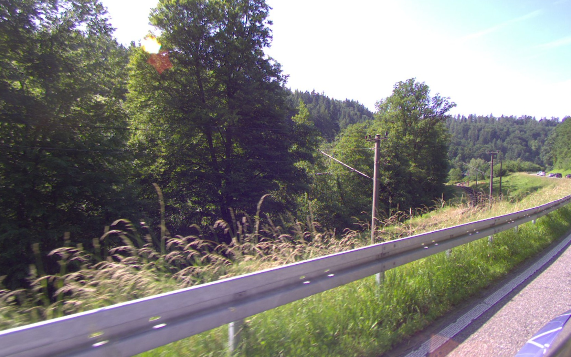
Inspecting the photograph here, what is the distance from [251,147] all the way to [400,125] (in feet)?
173

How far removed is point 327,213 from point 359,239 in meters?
12.3

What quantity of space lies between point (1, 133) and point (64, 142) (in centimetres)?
283

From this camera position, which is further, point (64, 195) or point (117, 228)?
point (117, 228)

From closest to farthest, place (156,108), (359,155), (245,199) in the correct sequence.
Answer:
(245,199) → (156,108) → (359,155)

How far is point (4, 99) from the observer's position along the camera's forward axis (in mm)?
16492

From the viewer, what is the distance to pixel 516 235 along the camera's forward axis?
7.67 meters

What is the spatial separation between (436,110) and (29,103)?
80136 mm

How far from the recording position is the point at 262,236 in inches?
1170

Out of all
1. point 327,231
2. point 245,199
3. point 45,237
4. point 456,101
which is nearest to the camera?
point 45,237

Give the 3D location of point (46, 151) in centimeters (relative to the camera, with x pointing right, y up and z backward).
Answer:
(-1336, 142, -1832)

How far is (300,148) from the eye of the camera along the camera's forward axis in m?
38.0

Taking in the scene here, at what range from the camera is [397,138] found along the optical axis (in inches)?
2851

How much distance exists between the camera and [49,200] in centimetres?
1829

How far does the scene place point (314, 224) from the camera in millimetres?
43656

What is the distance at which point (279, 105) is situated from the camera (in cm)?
3323

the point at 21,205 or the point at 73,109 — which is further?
the point at 73,109

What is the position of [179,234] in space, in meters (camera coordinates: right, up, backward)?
(-8.49, -4.32, -27.03)

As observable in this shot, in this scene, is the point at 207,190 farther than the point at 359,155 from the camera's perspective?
No

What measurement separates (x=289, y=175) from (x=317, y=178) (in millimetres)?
13179

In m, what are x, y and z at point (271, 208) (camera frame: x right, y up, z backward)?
(-1.28, -2.49, -29.81)

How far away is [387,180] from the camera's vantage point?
7018 centimetres

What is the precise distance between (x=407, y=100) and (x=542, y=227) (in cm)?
7445
